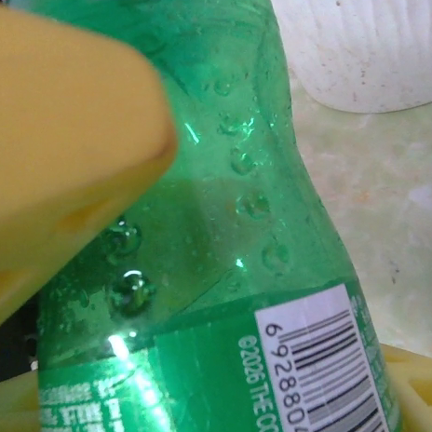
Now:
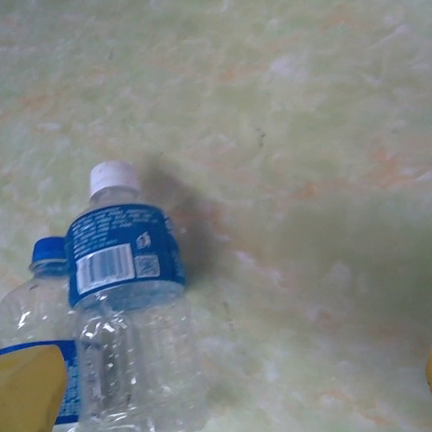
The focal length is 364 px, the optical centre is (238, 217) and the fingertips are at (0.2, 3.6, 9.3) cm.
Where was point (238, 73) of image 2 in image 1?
[373, 196]
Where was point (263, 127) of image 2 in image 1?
[398, 261]
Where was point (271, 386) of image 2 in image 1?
out of view
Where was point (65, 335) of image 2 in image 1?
out of view
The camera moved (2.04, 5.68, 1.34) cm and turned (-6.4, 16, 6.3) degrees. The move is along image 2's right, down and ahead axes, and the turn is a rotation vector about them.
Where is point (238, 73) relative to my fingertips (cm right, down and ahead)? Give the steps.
Same point in image 1: (373, 196)
Lens distortion: small
With the camera's turn undone = (373, 196) rotated by (6.4, -16, -6.3) degrees = (262, 148)
Shift in y = 148 − 73 = 75 px
Pixels from centre = 148 − 217 = -69 px
Depth = (focal length × move down − pixels from centre × move ahead) / shift = (364 × 5.68 − (-69) × 1.34) / 75 = (2067.52 − (-92.46)) / 75 = 2159.98 / 75 = 28.8 cm
Right of the camera = (x − centre x) × depth / focal length = (238 − 238) × 28.8 / 364 = 0.0 cm
Down from the camera = (y − centre y) × depth / focal length = (73 − 217) × 28.8 / 364 = -11.4 cm
From the fingertips = (right, down, depth) − fingertips = (0.0, -11.4, 28.8) − (0.2, 3.6, 9.3) = (-0.2, -15.0, 19.5) cm
Between the fingers? no
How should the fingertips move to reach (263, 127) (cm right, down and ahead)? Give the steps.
Same point in image 1: (398, 261)
Lens distortion: small
With the camera's turn undone = (398, 261) rotated by (6.4, -16, -6.3) degrees = (288, 207)
Shift in y = 207 − 127 = 80 px
Pixels from centre = 207 − 217 = -10 px
Depth = (focal length × move down − pixels from centre × move ahead) / shift = (364 × 5.68 − (-10) × 1.34) / 80 = (2067.52 − (-13.4)) / 80 = 2080.92 / 80 = 26.0 cm
Right of the camera = (x − centre x) × depth / focal length = (263 − 238) × 26.0 / 364 = 1.8 cm
Down from the camera = (y − centre y) × depth / focal length = (127 − 217) × 26.0 / 364 = -6.4 cm
From the fingertips = (right, down, depth) − fingertips = (1.8, -6.4, 26.0) − (0.2, 3.6, 9.3) = (1.6, -10.0, 16.7) cm
Between the fingers? no
